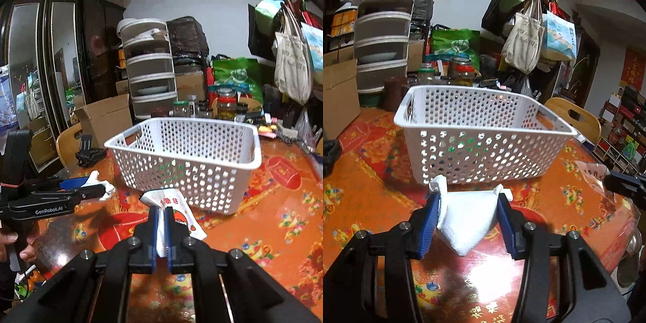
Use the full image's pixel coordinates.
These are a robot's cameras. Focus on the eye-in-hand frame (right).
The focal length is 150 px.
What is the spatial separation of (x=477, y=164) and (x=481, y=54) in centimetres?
126.0

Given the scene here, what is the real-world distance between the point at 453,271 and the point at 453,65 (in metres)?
0.706

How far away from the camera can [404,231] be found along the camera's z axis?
0.224 feet

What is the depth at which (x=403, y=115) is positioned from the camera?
169 millimetres

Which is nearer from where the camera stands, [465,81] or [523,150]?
[523,150]

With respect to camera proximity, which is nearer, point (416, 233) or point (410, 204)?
point (416, 233)

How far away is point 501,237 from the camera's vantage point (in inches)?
8.07

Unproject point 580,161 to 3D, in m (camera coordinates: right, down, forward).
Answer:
(0.316, 0.002, 0.429)

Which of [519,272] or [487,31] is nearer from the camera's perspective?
[519,272]

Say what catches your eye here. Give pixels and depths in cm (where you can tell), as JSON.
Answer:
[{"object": "white soft pouch", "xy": [468, 219], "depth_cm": 10.3}, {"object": "stacked container", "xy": [382, 50], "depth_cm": 35.3}, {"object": "round table", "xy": [347, 189], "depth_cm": 18.6}, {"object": "white perforated basket", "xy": [483, 149], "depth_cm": 20.2}, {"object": "cardboard box", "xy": [330, 97]}, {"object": "bag", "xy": [594, 175]}]

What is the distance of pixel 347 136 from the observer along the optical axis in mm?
285

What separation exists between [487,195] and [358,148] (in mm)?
334

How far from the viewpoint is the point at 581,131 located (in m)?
0.741

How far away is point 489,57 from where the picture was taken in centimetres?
106.3

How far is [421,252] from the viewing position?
6.3 centimetres

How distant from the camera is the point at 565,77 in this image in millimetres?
1909

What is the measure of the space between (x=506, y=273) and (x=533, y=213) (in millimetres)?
118

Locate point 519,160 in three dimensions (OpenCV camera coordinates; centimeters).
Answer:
(5.6, -0.1, 24.2)
